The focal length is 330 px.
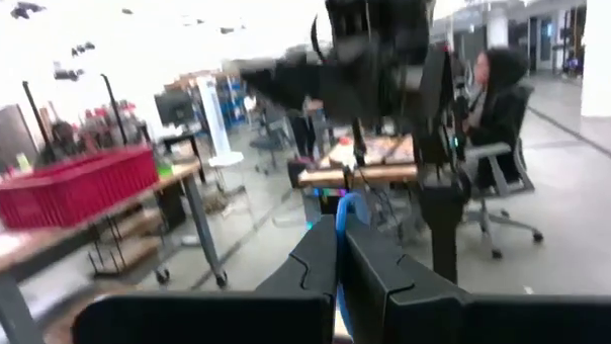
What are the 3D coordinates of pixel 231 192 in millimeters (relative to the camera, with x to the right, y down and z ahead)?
(-975, 273, 4314)

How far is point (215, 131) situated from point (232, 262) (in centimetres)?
149.9

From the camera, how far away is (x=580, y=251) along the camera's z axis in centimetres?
209.3

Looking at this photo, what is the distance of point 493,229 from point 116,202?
2554mm

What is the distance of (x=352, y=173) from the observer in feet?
6.891

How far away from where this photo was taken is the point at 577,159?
3.473 m

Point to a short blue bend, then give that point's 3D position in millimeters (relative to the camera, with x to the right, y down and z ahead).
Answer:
[342,212], at (12, 13, 103)

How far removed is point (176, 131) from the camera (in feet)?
13.605

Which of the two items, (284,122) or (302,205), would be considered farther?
(284,122)

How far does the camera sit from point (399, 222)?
2.623m

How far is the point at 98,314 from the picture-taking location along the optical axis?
3.5 cm

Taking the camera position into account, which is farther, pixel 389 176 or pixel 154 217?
pixel 154 217

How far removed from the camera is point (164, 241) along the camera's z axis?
7.703 ft

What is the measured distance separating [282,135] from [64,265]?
3.478 m

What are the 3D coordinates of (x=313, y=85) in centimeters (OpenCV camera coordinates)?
(0.6, -6.6, 25.1)

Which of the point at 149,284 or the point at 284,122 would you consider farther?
the point at 284,122

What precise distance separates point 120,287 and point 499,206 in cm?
288.7

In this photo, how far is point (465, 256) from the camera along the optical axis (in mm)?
2257
